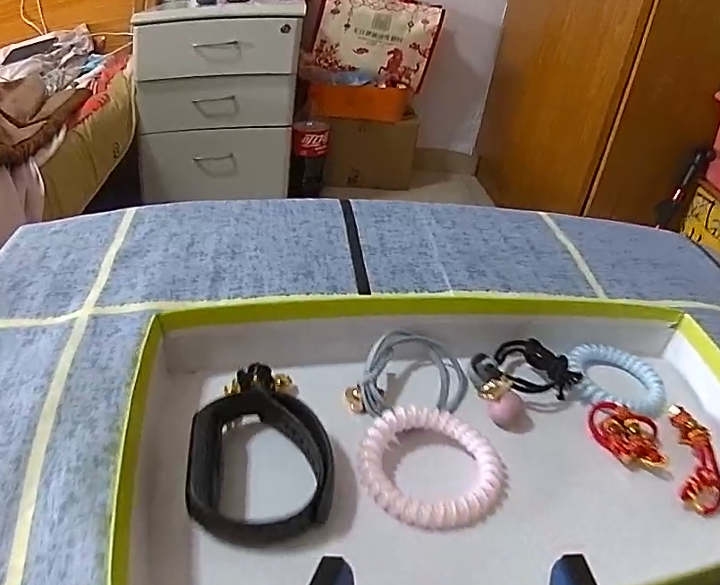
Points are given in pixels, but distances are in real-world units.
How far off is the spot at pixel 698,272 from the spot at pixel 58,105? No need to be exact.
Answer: 1.19 m
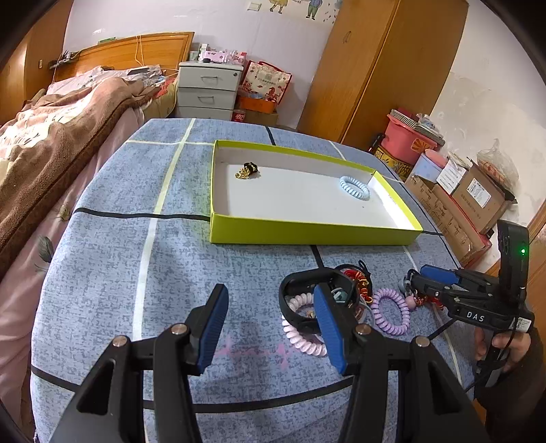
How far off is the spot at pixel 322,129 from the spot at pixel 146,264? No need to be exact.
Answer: 1.41 m
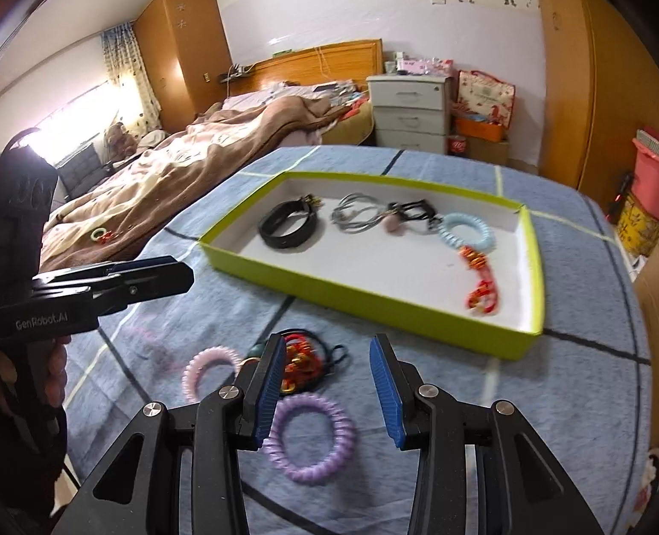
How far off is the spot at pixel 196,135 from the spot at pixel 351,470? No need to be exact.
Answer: 1.59 m
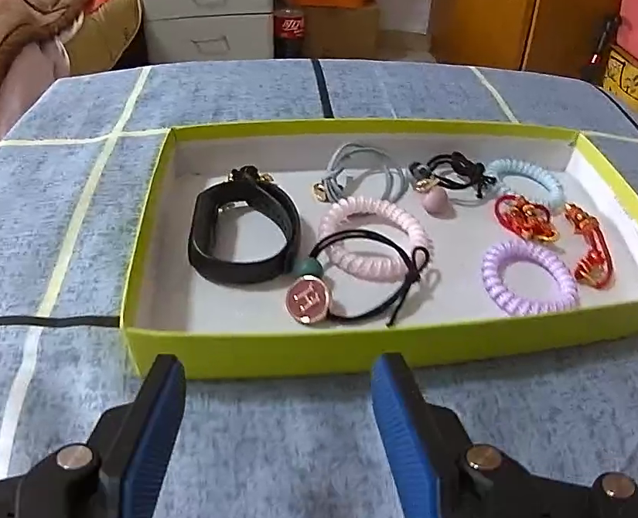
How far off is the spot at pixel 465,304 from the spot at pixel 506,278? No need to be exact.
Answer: 0.03 m
